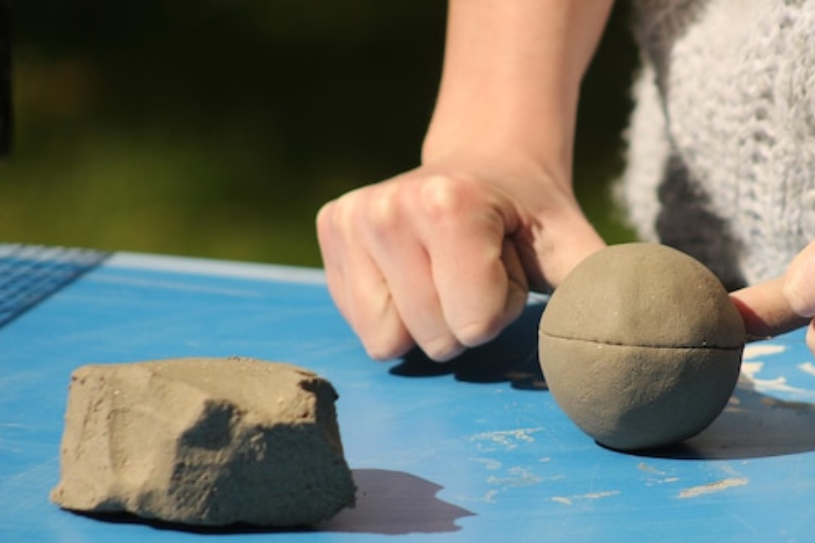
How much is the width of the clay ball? Around 66 millimetres, I'd say.
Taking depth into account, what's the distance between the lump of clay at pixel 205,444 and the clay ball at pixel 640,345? Roughly 145 millimetres.
